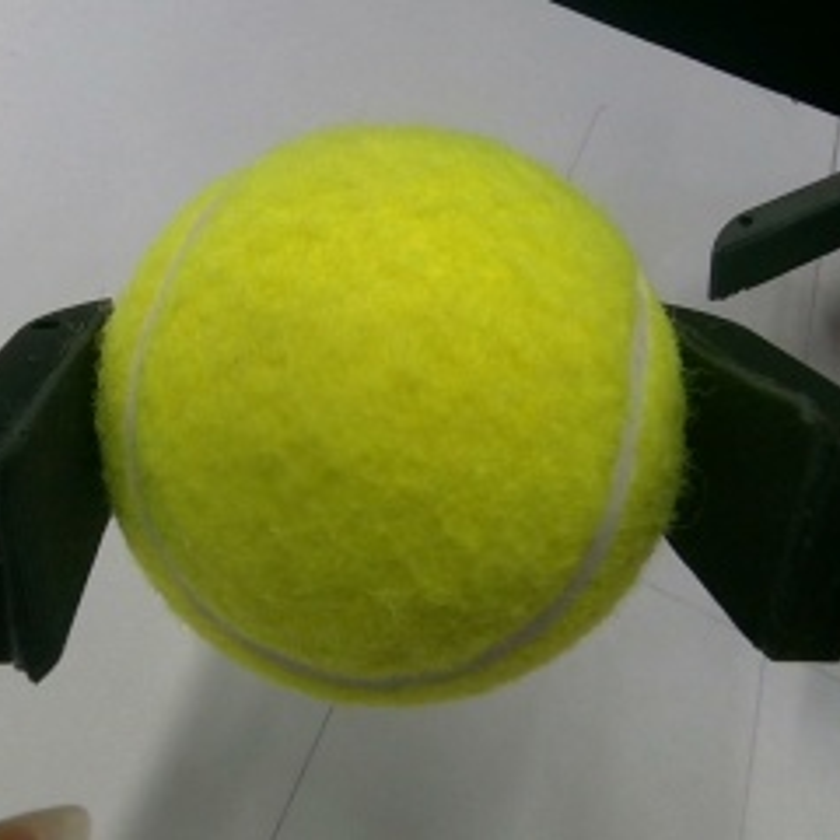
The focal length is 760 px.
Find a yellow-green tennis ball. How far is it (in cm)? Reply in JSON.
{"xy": [390, 376], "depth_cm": 7.6}
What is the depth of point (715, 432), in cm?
9.0
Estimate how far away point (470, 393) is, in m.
0.08
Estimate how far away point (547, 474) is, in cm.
7.8
